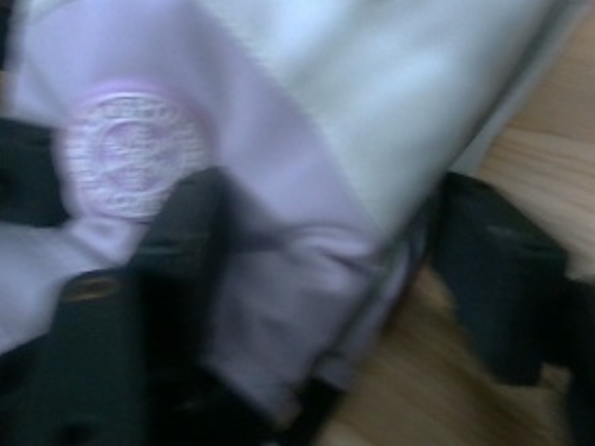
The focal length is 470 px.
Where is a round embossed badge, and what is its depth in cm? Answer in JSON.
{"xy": [134, 138], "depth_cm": 8.8}
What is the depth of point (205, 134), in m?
0.090
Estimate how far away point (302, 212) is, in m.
0.086
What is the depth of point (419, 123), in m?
0.083
